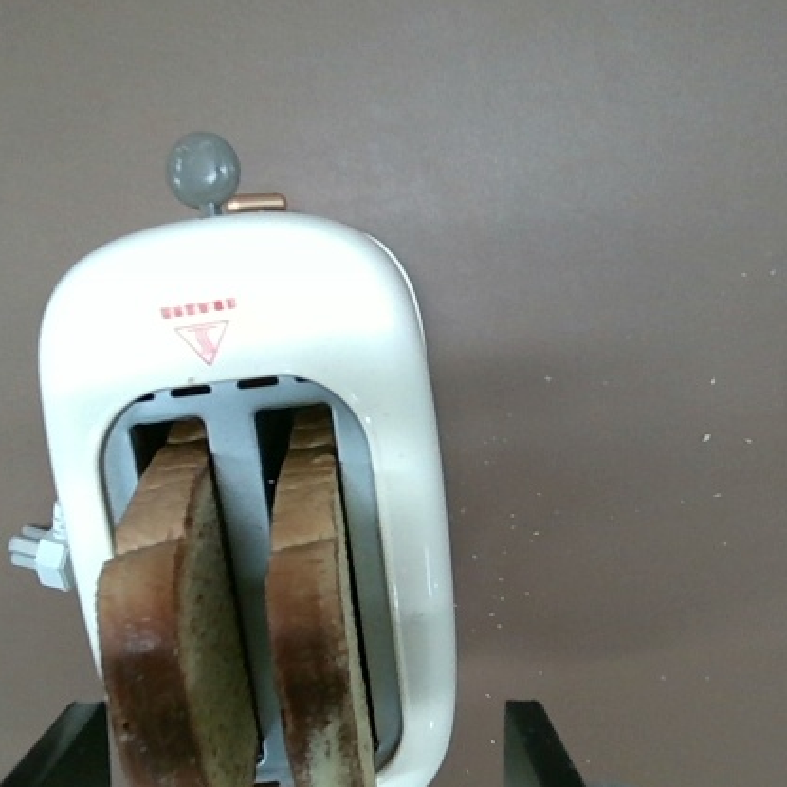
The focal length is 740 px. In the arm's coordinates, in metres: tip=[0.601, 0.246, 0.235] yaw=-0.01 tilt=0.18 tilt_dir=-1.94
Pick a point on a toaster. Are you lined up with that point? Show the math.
Toaster: pixel (253, 494)
Where the gripper would land: (312, 696)
Error right in the picture ~ -0.027 m
Error up in the picture ~ 0.026 m
Picture right, in the arm's axes = (cos(yaw), sin(yaw)) = (cos(-0.01), sin(-0.01)) = (1.000, -0.010)
Picture up, in the arm's axes = (-sin(yaw), cos(yaw)) = (0.010, 1.000)
Move = error right * picture right + error up * picture up = -0.027 * (1.000, -0.010) + 0.026 * (0.010, 1.000) = (-0.027, 0.026) m
Target = tip + move = (0.601, 0.246) + (-0.027, 0.026) = (0.574, 0.272) m
Length of the move = sqrt((-0.027)**2 + 0.026**2) = 0.037 m
Lined up (within 0.02 m)? 0.037 >= 0.02, so no
